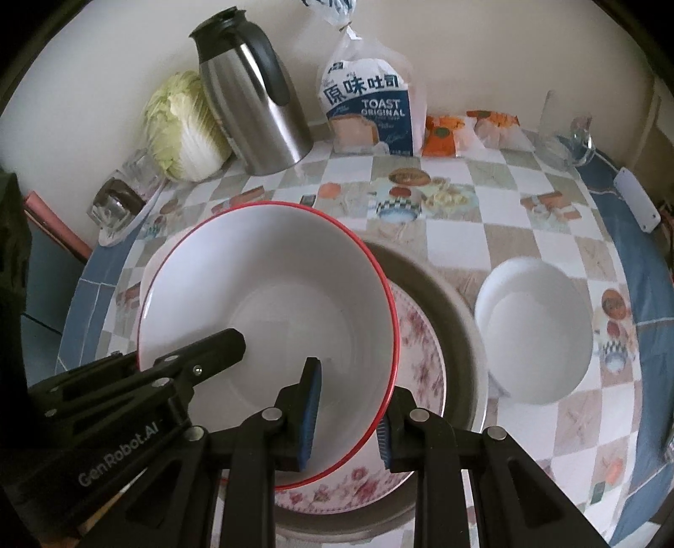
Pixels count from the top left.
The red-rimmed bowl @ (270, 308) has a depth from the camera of 14.4 cm.
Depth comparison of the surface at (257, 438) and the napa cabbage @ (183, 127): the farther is the napa cabbage @ (183, 127).
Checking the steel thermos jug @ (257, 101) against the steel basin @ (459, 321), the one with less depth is the steel basin.
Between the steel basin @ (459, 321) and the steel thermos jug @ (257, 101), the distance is 35.2 cm.
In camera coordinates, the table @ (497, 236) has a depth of 24.2 cm.
